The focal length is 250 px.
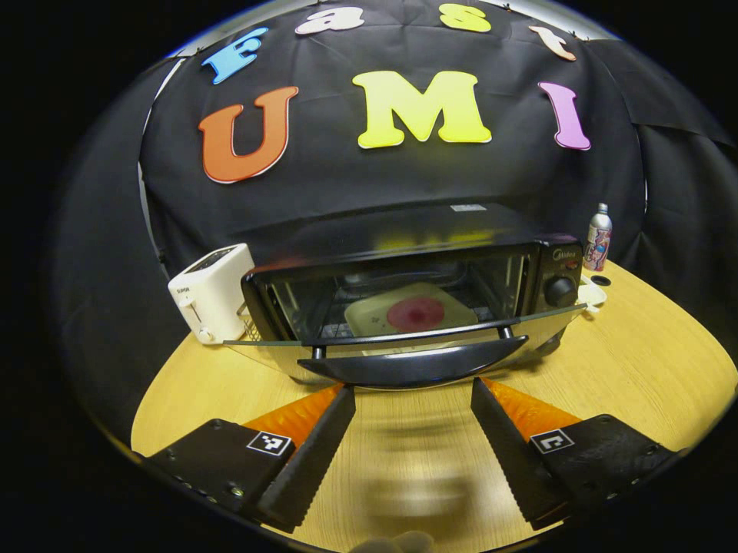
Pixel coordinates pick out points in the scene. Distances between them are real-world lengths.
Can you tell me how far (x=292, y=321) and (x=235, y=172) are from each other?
0.500m

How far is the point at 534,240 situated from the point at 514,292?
63 mm

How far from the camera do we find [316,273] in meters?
0.191

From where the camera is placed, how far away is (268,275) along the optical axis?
198mm

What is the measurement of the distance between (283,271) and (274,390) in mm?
205

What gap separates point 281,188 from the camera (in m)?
0.511

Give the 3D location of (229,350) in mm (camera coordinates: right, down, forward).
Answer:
(-256, 143, 370)

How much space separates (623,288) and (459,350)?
0.507 meters

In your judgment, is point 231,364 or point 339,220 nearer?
point 231,364

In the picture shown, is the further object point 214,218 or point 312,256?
point 214,218

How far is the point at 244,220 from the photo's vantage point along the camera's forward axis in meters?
0.538

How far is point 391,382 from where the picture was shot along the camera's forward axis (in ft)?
0.363

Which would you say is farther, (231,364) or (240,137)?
(240,137)

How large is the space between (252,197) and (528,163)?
67.7 cm

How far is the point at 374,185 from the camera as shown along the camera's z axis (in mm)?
502

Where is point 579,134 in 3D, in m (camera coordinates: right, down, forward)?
(0.551, -0.472, 0.378)

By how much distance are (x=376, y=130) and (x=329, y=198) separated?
0.679ft

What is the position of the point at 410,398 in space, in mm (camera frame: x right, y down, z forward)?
(40, 154, 241)

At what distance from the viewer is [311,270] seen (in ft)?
0.624

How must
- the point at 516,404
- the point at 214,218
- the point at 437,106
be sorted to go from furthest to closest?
1. the point at 214,218
2. the point at 437,106
3. the point at 516,404

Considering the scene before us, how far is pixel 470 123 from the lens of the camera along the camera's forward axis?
437mm

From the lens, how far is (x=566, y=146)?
408 millimetres

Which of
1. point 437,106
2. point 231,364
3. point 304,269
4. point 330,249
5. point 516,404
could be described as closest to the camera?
point 516,404
